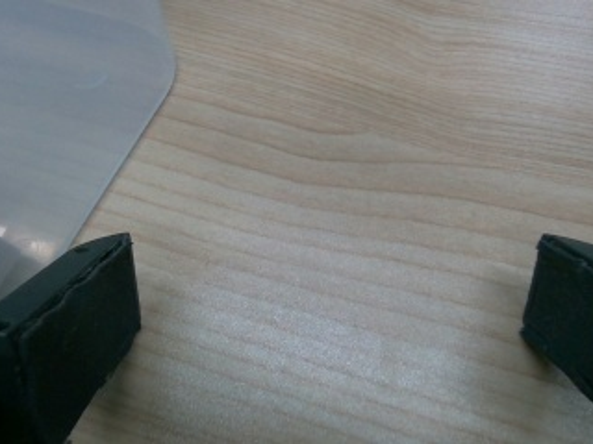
What's the depth of the surface at (466, 115) in this frame?
=> 4.9 in
From the surface at (143, 330), how far is the surface at (367, 58)?
=> 4.3 in
Depth check: which is nearer the camera, the surface at (143, 330) or the surface at (49, 404)?
=> the surface at (49, 404)
Does the camera see the surface at (65, 200) from a shorter distance than the surface at (210, 21)? (yes/no)
=> yes
I'm wondering how far the surface at (49, 404) is from the surface at (221, 69).
=> 4.3 in
What depth does the camera see the surface at (367, 58) at?
=> 5.4 in
